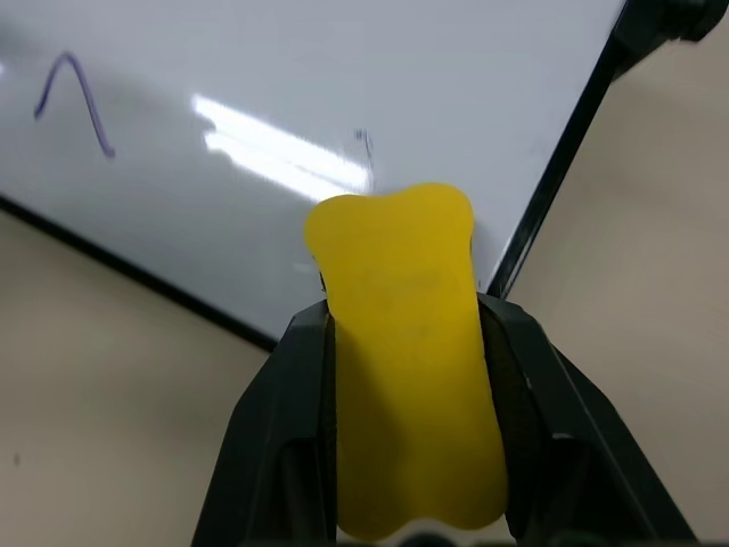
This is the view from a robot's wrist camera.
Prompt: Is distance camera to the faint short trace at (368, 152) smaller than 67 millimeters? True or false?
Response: false

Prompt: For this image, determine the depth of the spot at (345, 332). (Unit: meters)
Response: 0.088 meters or so.

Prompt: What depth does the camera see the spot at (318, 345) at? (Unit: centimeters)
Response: Estimated at 7.8 centimeters.

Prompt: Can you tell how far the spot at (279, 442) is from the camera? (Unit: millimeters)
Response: Depth: 60 millimeters.

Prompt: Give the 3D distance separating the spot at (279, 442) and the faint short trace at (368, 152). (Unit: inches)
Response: Somewhere around 3.3 inches.

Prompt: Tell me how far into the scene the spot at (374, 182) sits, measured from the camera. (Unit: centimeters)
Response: 12.0 centimeters from the camera.

